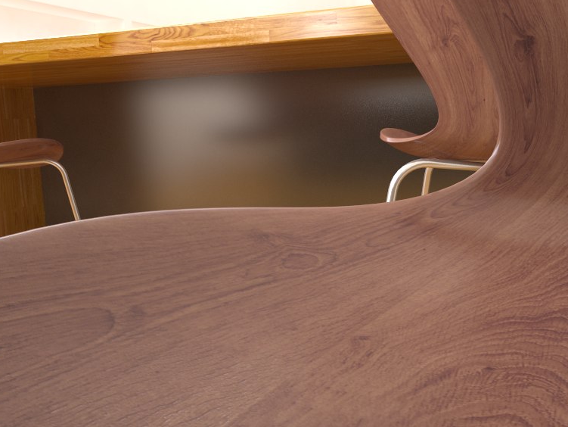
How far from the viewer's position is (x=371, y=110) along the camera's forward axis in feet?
6.18

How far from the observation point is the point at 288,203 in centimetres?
202

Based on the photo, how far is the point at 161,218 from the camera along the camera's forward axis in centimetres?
21

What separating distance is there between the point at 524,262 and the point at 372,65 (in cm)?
170

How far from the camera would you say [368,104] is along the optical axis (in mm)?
1885

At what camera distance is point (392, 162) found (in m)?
1.88

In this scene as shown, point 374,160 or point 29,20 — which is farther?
point 29,20

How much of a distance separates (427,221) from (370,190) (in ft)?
5.51

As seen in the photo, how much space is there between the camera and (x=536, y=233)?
242mm

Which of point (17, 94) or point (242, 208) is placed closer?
point (242, 208)

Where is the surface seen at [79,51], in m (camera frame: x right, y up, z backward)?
(-0.41, 0.32, -1.35)

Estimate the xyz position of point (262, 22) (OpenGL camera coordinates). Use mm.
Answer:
(-39, 340, -1199)

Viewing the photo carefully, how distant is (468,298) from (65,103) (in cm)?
223

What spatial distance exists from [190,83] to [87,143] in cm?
44

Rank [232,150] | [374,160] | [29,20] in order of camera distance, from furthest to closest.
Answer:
[29,20], [232,150], [374,160]

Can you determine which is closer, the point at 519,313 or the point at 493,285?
the point at 519,313

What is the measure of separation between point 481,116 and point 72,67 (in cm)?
102

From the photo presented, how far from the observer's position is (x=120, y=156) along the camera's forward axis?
2.20m

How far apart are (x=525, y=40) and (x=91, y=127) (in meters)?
2.12

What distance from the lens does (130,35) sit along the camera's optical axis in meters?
1.30

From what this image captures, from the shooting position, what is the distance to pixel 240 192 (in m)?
2.07

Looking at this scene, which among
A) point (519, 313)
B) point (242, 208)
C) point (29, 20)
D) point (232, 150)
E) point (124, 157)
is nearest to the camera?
point (519, 313)

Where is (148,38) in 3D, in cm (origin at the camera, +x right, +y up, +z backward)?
(-26, 33, -129)
